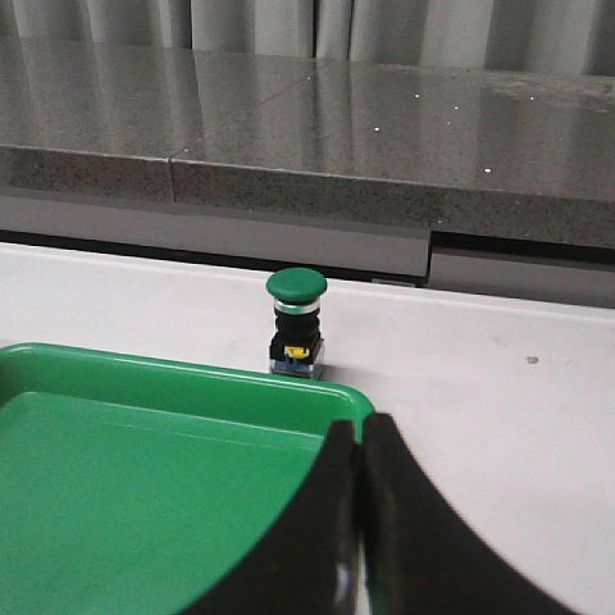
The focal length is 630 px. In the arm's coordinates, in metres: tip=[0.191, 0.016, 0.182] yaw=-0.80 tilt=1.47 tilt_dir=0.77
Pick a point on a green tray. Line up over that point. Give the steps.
Green tray: pixel (115, 479)
Spot straight below the gripper: below the image
Gap right in the image ~ -0.129 m
Gap up in the image ~ 0.173 m
Image right, in the arm's axes = (cos(yaw), sin(yaw)) = (cos(-0.80), sin(-0.80)) = (0.697, -0.717)
Image up, in the arm's axes = (-sin(yaw), cos(yaw)) = (0.717, 0.697)
Move = gap right * image right + gap up * image up = -0.129 * (0.697, -0.717) + 0.173 * (0.717, 0.697) = (0.034, 0.213) m
Goal = tip + move = (0.191, 0.016) + (0.034, 0.213) = (0.225, 0.229) m
Length of the move = sqrt(0.034**2 + 0.213**2) = 0.216 m
Lined up before moving (within 0.02 m)? 0.216 >= 0.02, so no
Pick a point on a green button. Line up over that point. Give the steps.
Green button: pixel (297, 285)
Spot straight below the gripper: below the image
Gap right in the image ~ -0.038 m
Gap up in the image ~ 0.263 m
Image right, in the arm's axes = (cos(yaw), sin(yaw)) = (cos(-0.80), sin(-0.80)) = (0.697, -0.717)
Image up, in the arm's axes = (-sin(yaw), cos(yaw)) = (0.717, 0.697)
Move = gap right * image right + gap up * image up = -0.038 * (0.697, -0.717) + 0.263 * (0.717, 0.697) = (0.162, 0.211) m
Goal = tip + move = (0.191, 0.016) + (0.162, 0.211) = (0.353, 0.227) m
Length of the move = sqrt(0.162**2 + 0.211**2) = 0.266 m
Lined up before moving (within 0.02 m)? 0.266 >= 0.02, so no
